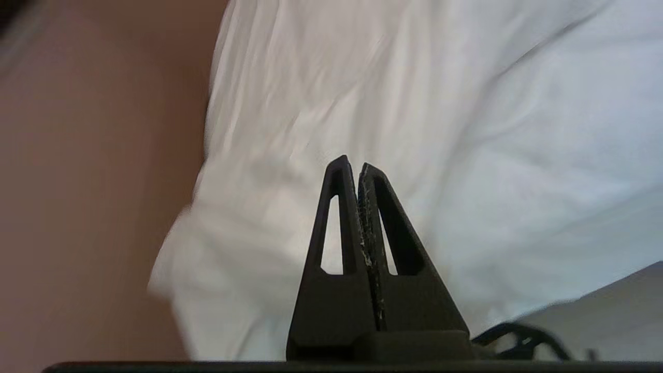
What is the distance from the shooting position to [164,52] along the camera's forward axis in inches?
89.20

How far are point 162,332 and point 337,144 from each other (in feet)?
4.24

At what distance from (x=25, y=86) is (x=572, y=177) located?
1.95m

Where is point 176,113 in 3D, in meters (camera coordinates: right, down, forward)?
(-1.016, -0.487, 2.173)

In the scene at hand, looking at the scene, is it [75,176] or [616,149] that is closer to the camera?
[616,149]

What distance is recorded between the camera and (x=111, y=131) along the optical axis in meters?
1.67

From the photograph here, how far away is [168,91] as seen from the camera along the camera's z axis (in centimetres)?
221.5

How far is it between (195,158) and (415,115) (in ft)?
6.25

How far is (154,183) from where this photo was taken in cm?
173.4

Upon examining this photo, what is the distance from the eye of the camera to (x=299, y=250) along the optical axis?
1.420 ft

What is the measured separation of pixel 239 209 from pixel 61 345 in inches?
39.75

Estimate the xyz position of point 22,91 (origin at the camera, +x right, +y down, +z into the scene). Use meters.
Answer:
(-1.296, -0.405, 1.397)

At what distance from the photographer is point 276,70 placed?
3.185 feet

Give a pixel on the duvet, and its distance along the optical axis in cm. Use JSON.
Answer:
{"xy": [440, 129], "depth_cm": 45.2}

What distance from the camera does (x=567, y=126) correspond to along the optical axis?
47.3 cm

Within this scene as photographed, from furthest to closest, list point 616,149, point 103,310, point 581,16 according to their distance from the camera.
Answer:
point 103,310
point 581,16
point 616,149

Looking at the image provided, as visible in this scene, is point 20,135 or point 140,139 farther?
point 140,139

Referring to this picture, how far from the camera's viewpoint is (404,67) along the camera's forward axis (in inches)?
19.27
